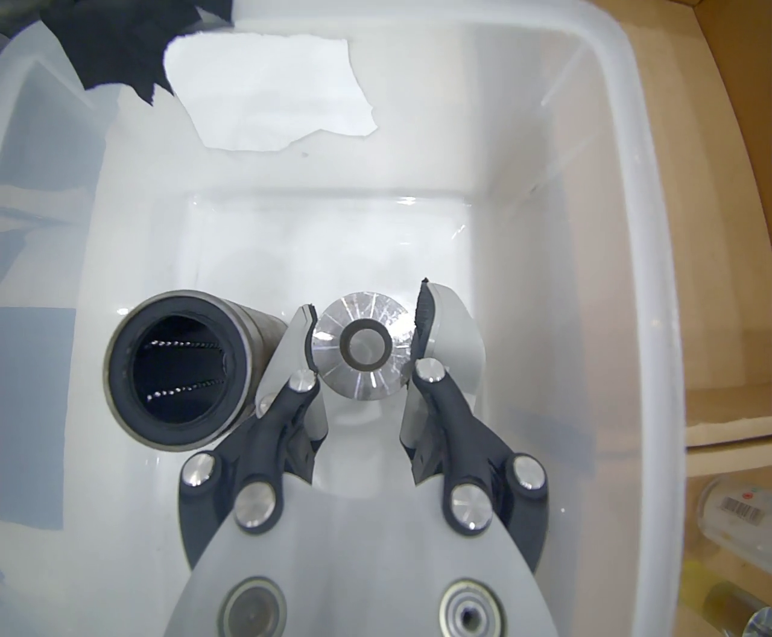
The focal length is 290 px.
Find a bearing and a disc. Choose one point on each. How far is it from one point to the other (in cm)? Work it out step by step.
Bearing: pixel (174, 377), depth ~ 10.5 cm
Disc: pixel (362, 354), depth ~ 11.1 cm
Offset in the image plane ~ 7.0 cm
Depth offset = 11.1 - 10.5 = 0.6 cm
Distance = sqrt(offset in the image plane**2 + depth offset**2) = sqrt(7.0**2 + 0.6**2) = 7.0 cm
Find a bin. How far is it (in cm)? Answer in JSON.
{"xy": [639, 253], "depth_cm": 6.8}
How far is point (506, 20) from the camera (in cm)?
7.8
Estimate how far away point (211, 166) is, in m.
0.150
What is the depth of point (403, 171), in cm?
15.2
